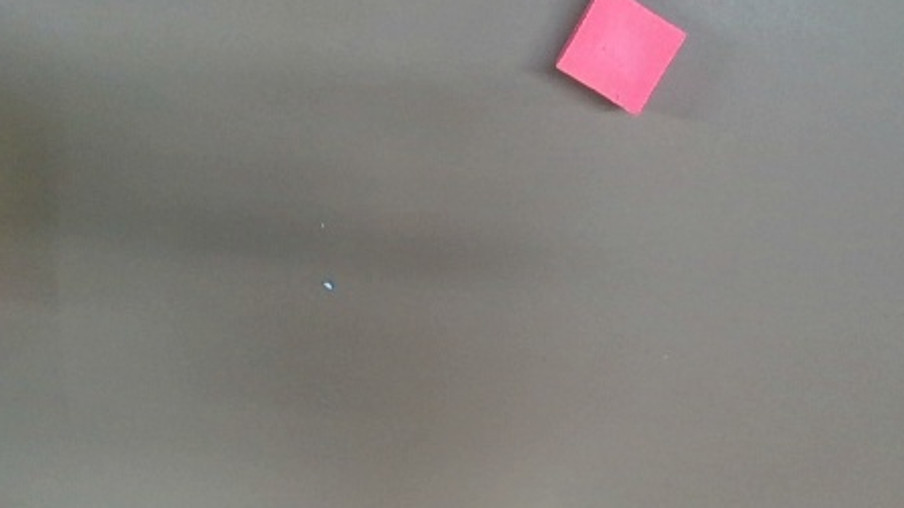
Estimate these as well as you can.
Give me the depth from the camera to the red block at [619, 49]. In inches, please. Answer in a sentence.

The depth of the red block at [619, 49] is 19.3 in.

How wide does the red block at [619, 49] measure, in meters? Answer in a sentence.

The width of the red block at [619, 49] is 0.061 m.

